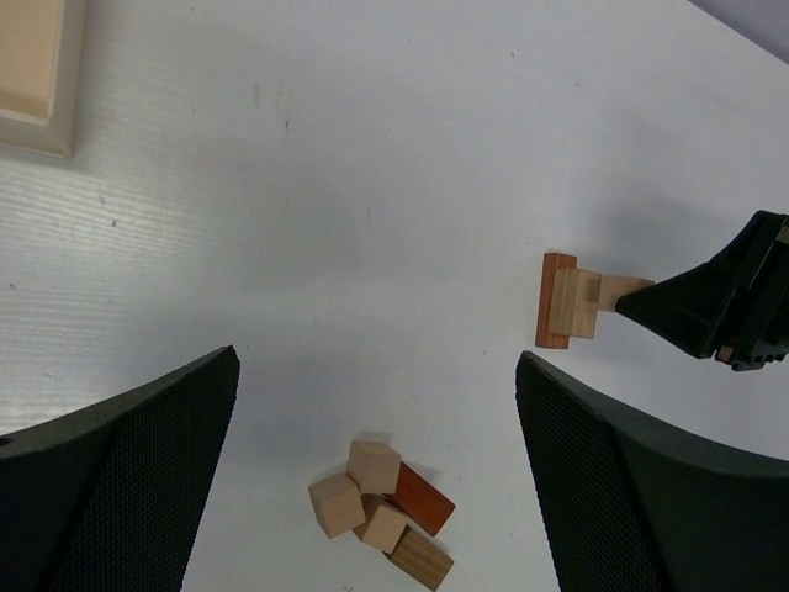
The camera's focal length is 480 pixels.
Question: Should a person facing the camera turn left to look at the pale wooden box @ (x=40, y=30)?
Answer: No

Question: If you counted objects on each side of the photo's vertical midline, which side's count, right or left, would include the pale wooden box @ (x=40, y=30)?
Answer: Left

